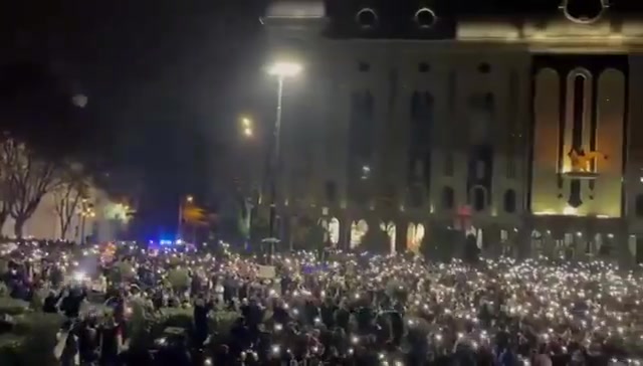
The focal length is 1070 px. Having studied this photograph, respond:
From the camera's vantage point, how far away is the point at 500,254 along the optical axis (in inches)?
2643

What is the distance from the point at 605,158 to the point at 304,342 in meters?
58.4

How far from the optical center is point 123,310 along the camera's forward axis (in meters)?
18.2

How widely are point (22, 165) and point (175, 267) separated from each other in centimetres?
2527

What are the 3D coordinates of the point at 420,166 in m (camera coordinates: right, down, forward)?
(6.90, -1.16, 74.69)

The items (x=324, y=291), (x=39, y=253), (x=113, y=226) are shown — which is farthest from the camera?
(x=113, y=226)

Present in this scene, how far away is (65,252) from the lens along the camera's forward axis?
3478cm

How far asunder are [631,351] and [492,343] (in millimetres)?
2193

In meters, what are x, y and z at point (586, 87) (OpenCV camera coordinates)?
(17.79, -6.38, 72.00)

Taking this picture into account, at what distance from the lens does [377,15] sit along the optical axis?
7938cm

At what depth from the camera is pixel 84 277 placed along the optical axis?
2836cm

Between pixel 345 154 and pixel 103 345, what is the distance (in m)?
58.2

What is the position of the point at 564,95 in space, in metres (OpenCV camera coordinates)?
(16.36, -5.93, 72.25)

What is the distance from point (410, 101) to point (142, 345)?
197ft

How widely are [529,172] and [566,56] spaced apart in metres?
8.44

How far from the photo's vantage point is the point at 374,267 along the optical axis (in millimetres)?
36844

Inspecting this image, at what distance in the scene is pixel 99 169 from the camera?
5541cm

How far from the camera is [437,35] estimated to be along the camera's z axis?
76.6 m

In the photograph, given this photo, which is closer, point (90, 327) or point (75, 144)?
point (90, 327)

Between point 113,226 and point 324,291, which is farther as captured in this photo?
point 113,226

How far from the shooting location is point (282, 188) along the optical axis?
73.1 metres

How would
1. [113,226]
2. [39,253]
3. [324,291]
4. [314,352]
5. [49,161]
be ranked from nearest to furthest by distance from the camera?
[314,352]
[324,291]
[39,253]
[49,161]
[113,226]

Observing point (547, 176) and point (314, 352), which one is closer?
point (314, 352)
